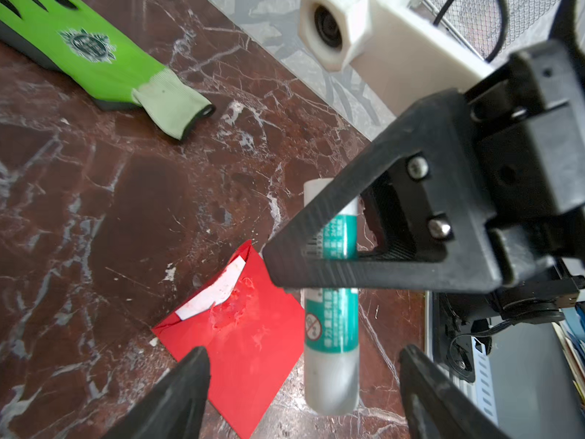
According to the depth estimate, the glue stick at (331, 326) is 10 cm from the camera.
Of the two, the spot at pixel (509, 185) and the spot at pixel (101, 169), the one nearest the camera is the spot at pixel (509, 185).
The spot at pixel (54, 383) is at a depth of 16 cm.
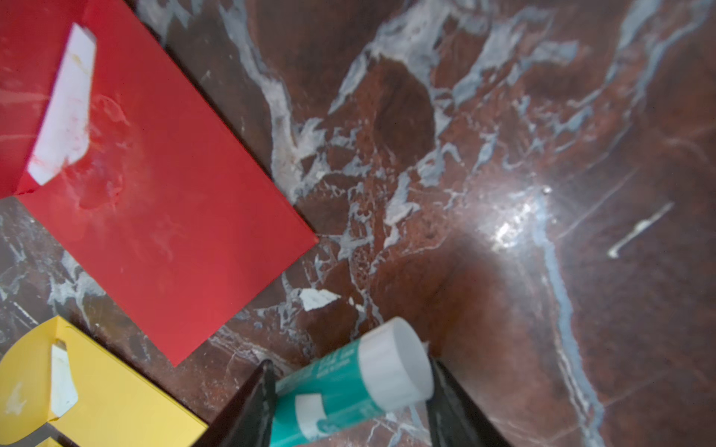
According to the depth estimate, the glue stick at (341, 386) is 8 cm from the camera.
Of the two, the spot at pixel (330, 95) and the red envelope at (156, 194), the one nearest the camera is the spot at pixel (330, 95).
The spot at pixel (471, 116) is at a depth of 7 cm.
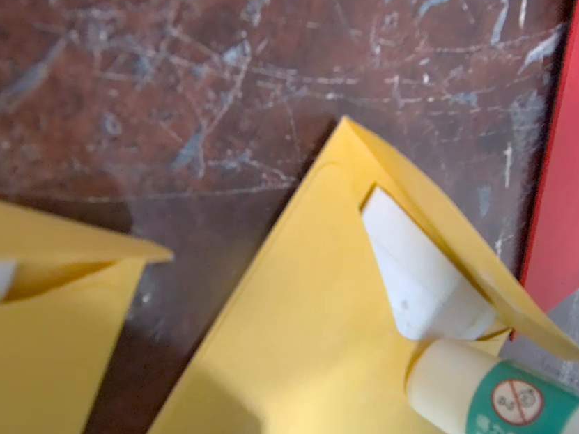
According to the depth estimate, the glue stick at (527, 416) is 10 cm from the camera.
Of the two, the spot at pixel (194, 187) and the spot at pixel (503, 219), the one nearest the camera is the spot at pixel (194, 187).
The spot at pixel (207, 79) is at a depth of 7 cm.
